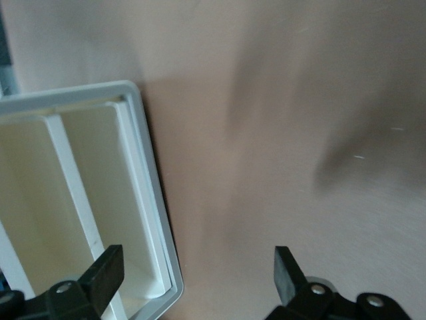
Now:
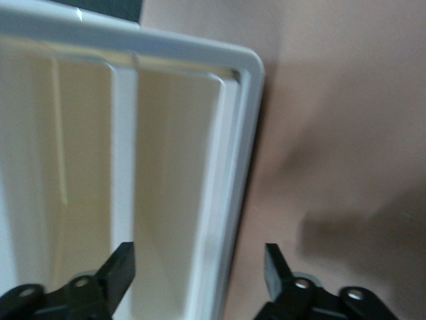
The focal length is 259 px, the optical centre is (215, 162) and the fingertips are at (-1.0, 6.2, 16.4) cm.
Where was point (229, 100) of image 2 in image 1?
[124, 114]
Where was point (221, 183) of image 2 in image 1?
[140, 169]
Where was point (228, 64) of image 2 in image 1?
[114, 94]
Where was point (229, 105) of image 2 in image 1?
[125, 117]
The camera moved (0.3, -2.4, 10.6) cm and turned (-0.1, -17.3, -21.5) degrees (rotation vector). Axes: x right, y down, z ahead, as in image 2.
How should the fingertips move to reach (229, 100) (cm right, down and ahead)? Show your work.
Same point in image 1: (124, 114)
Lens distortion: small
Without the rotation = (124, 114) rotated by (0.1, 17.3, 21.5) degrees = (226, 101)
Parallax in x = 226 - 229 = -3 px, too small to triangulate
Depth: about 17.6 cm
Right of the camera = (x - centre x) * depth / focal length = (229 - 215) * 17.6 / 259 = 1.0 cm
Down from the camera = (y - centre y) * depth / focal length = (100 - 162) * 17.6 / 259 = -4.2 cm
Offset = (right, down, depth) - fingertips = (1.0, -4.2, 17.6) - (-1.0, 6.2, 16.4) = (2.0, -10.4, 1.2) cm
Is that point where the fingertips would close? no
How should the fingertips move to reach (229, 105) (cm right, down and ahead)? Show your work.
Same point in image 1: (125, 117)
Lens distortion: small
Without the rotation = (125, 117) rotated by (0.1, 17.3, 21.5) degrees = (226, 104)
Parallax in x = 226 - 229 = -3 px, too small to triangulate
Depth: about 17.8 cm
Right of the camera = (x - centre x) * depth / focal length = (229 - 215) * 17.8 / 259 = 1.0 cm
Down from the camera = (y - centre y) * depth / focal length = (105 - 162) * 17.8 / 259 = -3.9 cm
Offset = (right, down, depth) - fingertips = (1.0, -3.9, 17.8) - (-1.0, 6.2, 16.4) = (2.0, -10.1, 1.4) cm
Is that point where the fingertips would close? no
